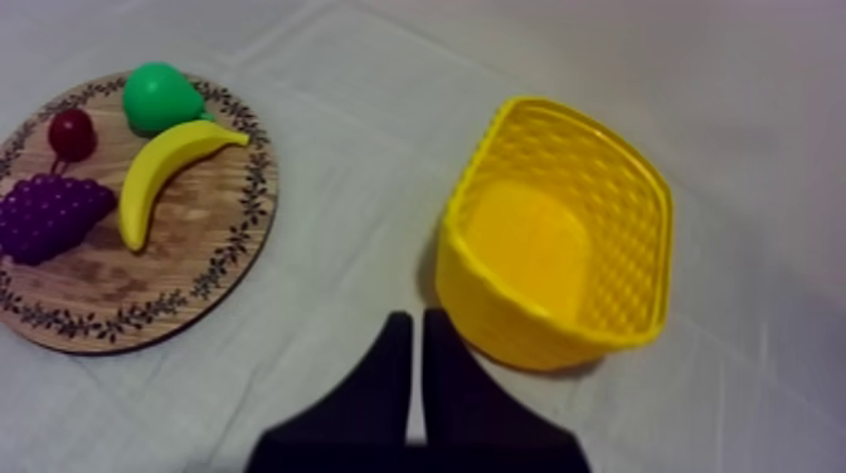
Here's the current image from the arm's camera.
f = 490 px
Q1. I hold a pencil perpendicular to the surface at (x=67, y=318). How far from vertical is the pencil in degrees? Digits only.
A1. 8

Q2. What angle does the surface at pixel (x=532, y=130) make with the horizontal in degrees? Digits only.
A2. 85

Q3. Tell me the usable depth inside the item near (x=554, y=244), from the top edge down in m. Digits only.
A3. 0.105

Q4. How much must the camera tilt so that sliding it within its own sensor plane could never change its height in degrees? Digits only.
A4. 36

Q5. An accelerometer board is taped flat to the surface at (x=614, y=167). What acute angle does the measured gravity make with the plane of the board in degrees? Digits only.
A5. 9

